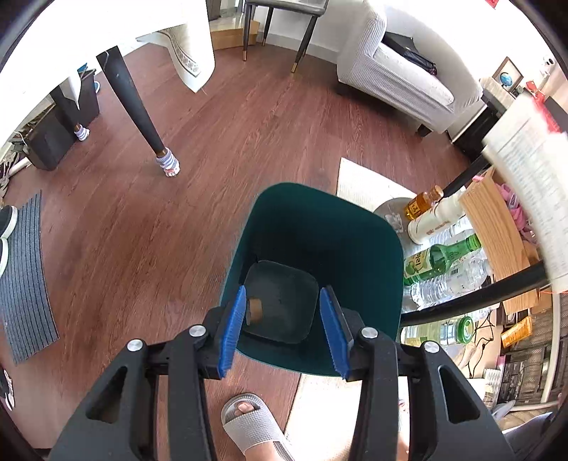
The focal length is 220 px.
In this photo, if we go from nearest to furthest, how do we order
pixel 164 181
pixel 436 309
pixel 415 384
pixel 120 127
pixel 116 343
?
1. pixel 415 384
2. pixel 436 309
3. pixel 116 343
4. pixel 164 181
5. pixel 120 127

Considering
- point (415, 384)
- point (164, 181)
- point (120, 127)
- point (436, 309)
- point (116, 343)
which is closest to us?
point (415, 384)

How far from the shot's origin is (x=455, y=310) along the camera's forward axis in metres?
0.22

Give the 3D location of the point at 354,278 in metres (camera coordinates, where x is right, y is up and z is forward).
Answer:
(0.134, -0.080, 0.382)

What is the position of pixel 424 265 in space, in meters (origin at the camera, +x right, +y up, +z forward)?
(0.276, -0.059, 0.355)

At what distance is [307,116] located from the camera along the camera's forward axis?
2.627 feet

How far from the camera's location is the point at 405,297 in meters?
0.42

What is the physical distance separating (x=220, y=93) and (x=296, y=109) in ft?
1.10

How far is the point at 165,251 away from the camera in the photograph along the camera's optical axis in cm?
48.1

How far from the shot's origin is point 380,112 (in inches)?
39.00

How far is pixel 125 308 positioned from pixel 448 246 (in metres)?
0.71

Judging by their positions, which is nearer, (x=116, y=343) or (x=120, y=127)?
(x=116, y=343)

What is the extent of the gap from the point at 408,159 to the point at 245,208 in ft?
2.66

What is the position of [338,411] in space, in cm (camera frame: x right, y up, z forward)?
(14.3, -44.8, 40.3)

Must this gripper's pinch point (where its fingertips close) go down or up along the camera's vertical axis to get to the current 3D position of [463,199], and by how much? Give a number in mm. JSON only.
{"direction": "up", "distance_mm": 94}

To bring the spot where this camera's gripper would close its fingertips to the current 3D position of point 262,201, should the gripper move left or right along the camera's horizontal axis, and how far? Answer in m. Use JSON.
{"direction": "left", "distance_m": 0.024}

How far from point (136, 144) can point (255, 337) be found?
710 millimetres

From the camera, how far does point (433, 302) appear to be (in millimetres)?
378

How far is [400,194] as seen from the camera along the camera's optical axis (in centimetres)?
74.2

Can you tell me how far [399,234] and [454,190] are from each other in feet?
0.63

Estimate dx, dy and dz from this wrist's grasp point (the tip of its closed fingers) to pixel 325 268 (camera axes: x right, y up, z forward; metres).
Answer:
(0.096, -0.041, 0.348)

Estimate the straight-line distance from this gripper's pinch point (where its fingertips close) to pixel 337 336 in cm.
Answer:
5.6

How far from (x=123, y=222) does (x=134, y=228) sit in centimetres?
4.4

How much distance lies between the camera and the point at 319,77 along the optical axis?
1004mm

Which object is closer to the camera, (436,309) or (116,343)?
(436,309)

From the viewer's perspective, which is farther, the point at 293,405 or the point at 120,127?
the point at 120,127

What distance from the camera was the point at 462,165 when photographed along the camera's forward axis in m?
1.08
